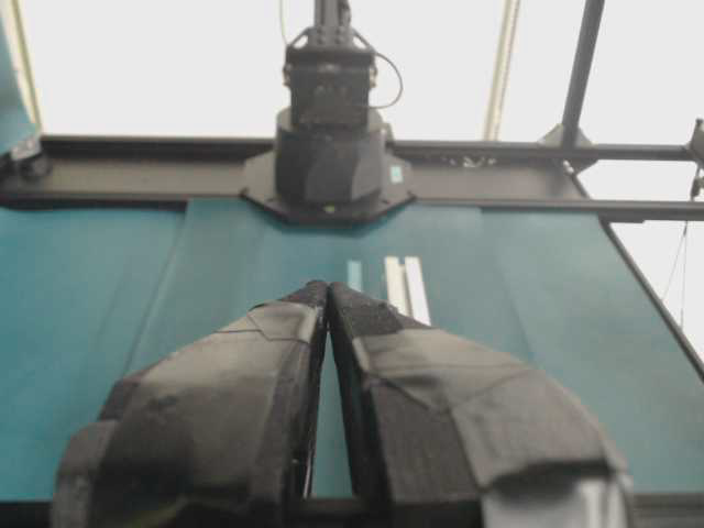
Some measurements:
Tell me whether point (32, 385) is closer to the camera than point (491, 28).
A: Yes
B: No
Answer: A
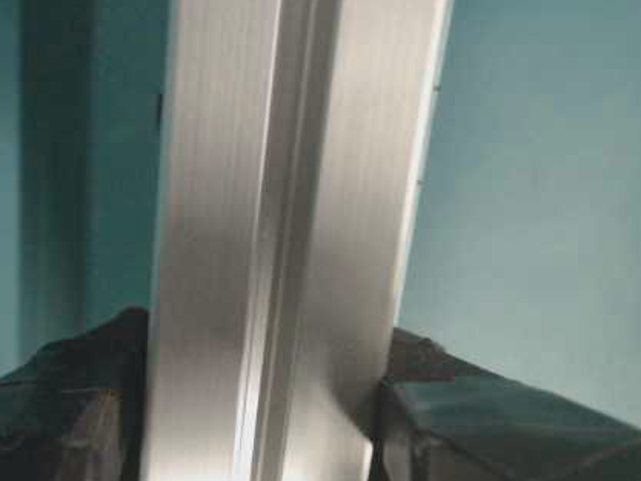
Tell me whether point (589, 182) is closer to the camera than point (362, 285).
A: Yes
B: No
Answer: B
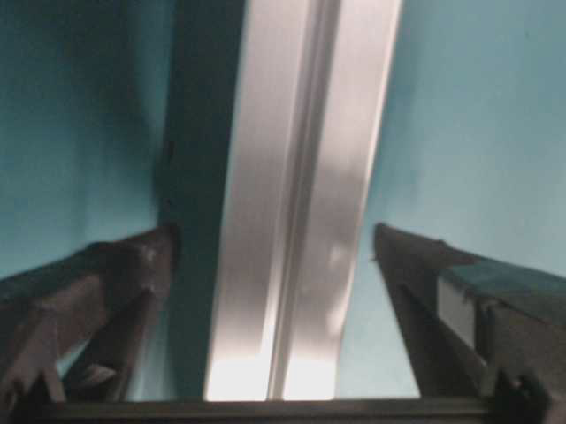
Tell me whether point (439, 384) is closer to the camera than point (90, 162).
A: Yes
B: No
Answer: A
